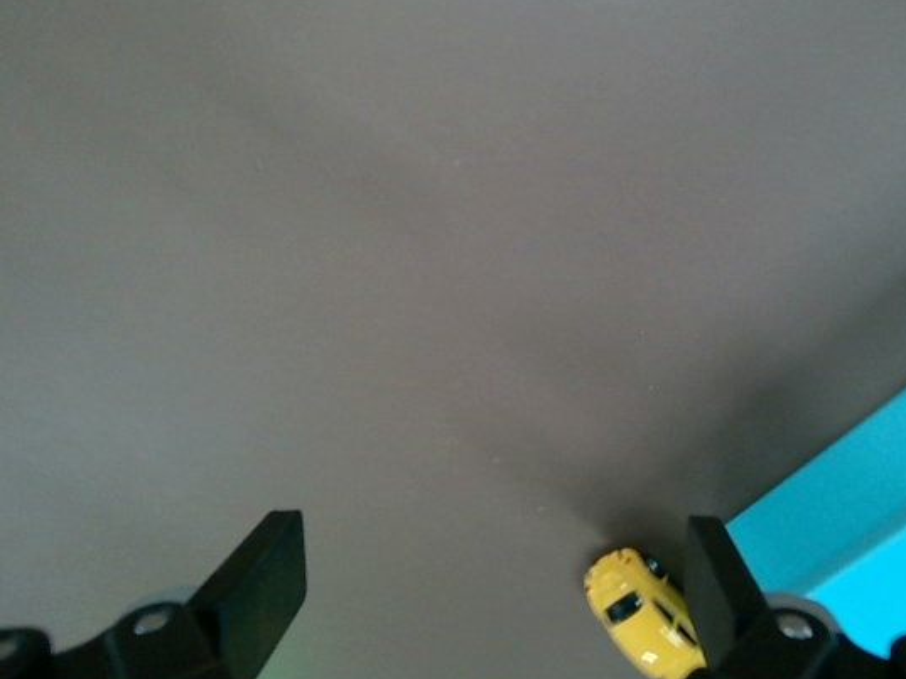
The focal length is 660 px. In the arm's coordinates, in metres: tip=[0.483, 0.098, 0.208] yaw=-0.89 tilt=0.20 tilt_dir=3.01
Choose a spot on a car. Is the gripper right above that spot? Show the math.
Car: pixel (638, 605)
Going straight down, the gripper lands at: (574, 302)
Gap right in the image ≈ 0.040 m
Gap up in the image ≈ -0.174 m
Image right, in the arm's axes = (cos(yaw), sin(yaw)) = (cos(-0.89), sin(-0.89)) = (0.629, -0.777)
Image up, in the arm's axes = (-sin(yaw), cos(yaw)) = (0.777, 0.629)
Move = gap right * image right + gap up * image up = 0.040 * (0.629, -0.777) + (-0.174) * (0.777, 0.629) = (-0.110, -0.141) m
New position = tip + move = (0.483, 0.098) + (-0.110, -0.141) = (0.373, -0.043) m
Distance to move = sqrt((-0.110)^2 + (-0.141)^2) = 0.179 m
Lined up (within 0.02 m)? 0.179 >= 0.02, so no
